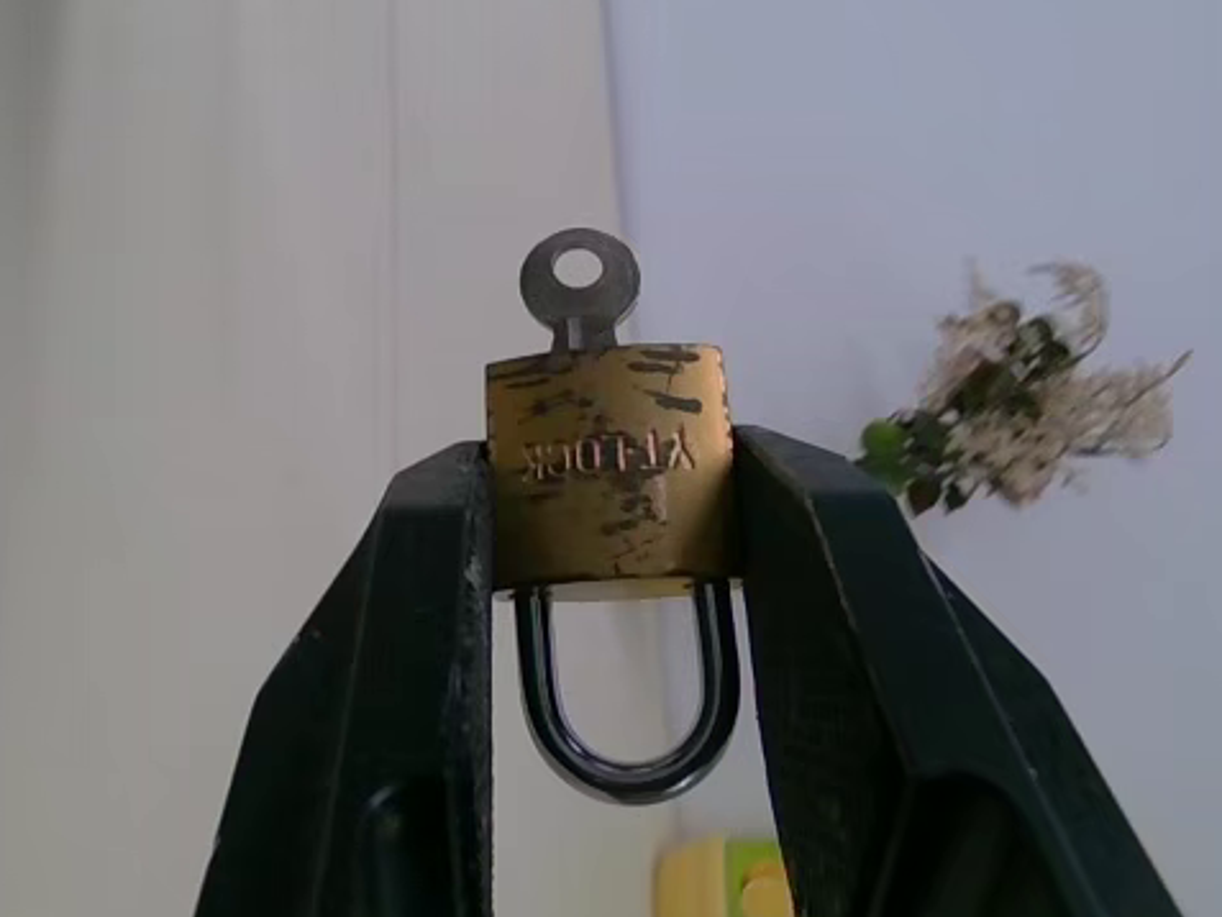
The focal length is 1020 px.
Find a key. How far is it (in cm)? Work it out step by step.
Location: (577, 290)
Opposite edges: (521, 289), (639, 289)
Size in pixels = 639 - 521 = 118 px
True size ≈ 1.3 cm
Depth = focal length * true size / size in pixels = 1020 * 1.3 / 118 = 11.2 cm
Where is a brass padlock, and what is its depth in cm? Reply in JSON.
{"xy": [608, 467], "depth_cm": 9.4}
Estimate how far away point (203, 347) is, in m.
0.245
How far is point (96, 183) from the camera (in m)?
0.217
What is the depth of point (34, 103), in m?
0.203
